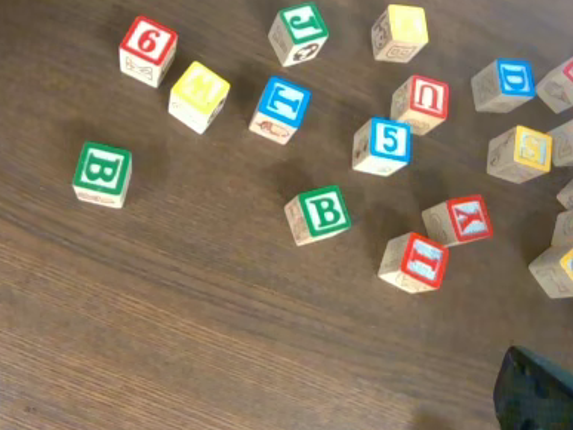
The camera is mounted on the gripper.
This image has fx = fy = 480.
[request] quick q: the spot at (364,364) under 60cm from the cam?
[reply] yes
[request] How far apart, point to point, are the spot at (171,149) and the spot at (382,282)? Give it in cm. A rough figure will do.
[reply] 18cm
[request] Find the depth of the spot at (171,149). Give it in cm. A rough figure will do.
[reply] 34cm
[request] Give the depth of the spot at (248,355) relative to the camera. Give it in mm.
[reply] 315mm
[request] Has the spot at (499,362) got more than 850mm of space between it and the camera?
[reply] no
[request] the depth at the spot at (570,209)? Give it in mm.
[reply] 404mm
